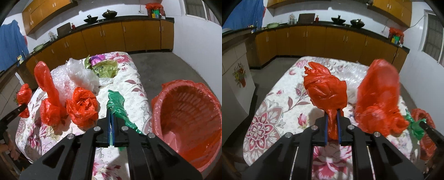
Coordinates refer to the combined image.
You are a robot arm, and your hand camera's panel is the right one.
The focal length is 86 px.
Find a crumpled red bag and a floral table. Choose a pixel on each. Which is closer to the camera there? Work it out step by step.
Crumpled red bag: pixel (325, 90), depth ≈ 10.4 cm
Floral table: pixel (268, 119), depth ≈ 16.3 cm
Compare the depths: 10.4 < 16.3
Closer: crumpled red bag
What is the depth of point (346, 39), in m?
1.348
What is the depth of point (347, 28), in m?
1.206
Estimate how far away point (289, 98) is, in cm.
23.0
